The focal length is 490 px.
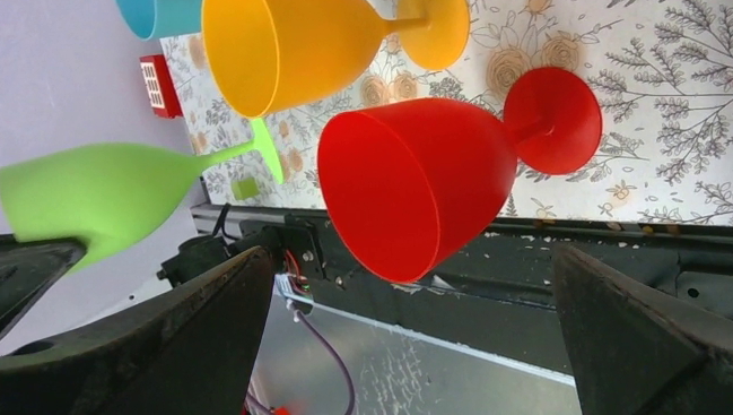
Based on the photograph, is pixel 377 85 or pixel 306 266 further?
pixel 306 266

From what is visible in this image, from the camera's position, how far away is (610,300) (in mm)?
99

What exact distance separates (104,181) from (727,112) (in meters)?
0.383

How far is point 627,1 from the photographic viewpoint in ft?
0.863

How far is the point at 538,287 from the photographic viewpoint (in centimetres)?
38.1

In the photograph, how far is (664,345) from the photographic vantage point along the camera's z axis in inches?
3.03

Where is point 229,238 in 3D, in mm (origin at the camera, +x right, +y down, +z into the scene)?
(-198, 44, 741)

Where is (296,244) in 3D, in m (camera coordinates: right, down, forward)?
(-0.088, 0.048, 0.646)

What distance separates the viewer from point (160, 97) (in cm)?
81.6

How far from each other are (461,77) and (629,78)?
0.128 m

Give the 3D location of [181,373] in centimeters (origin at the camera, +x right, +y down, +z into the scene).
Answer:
(-3.4, 3.1, 9.5)

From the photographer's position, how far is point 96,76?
821 mm

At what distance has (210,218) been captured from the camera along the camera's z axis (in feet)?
2.850

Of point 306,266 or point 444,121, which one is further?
point 306,266

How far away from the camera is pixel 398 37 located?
404 millimetres

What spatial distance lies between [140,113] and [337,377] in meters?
0.551

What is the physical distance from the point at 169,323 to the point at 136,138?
859 millimetres

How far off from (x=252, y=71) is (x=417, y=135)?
15.4cm

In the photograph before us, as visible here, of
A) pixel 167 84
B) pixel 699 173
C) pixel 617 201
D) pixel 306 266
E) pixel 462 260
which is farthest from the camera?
pixel 167 84

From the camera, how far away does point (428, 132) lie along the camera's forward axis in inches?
8.27

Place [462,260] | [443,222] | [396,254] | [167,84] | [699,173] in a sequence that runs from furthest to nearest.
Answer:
[167,84], [462,260], [699,173], [396,254], [443,222]

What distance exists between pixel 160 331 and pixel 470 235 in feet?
0.529

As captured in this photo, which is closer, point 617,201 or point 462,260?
point 617,201
